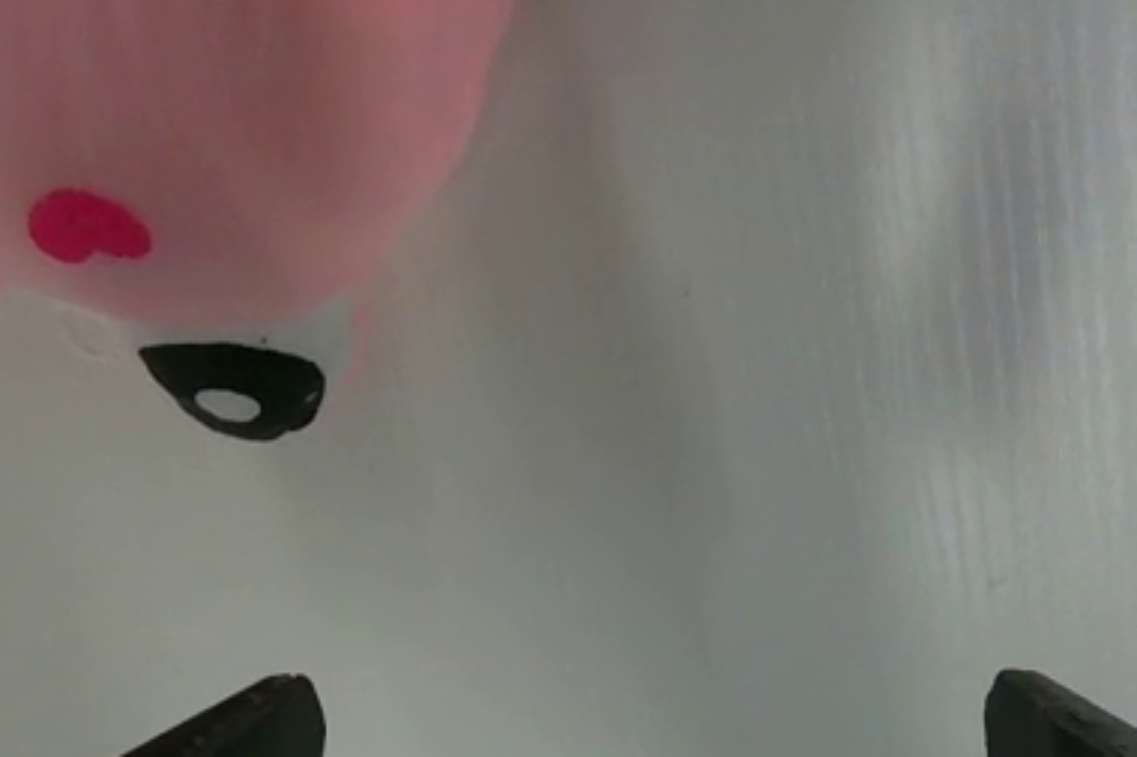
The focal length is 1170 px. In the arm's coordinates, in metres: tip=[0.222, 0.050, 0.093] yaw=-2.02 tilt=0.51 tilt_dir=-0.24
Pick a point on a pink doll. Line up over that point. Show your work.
Pink doll: at (58, 76)
Where the gripper would land: (702, 505)
Error right in the picture ≈ -0.066 m
Error up in the picture ≈ 0.076 m
Picture right, in the arm's axes = (cos(yaw), sin(yaw)) = (cos(-2.02), sin(-2.02)) = (-0.434, -0.901)
Picture up, in the arm's axes = (-sin(yaw), cos(yaw)) = (0.901, -0.434)
Move = error right · picture right + error up · picture up = -0.066 · (-0.434, -0.901) + 0.076 · (0.901, -0.434) = (0.097, 0.026) m
Goal = tip + move = (0.222, 0.050) + (0.097, 0.026) = (0.319, 0.076) m
Length of the move = √(0.097² + 0.026²) = 0.100 m
Lined up before moving (within 0.02 m)? 0.100 ≥ 0.02, so no
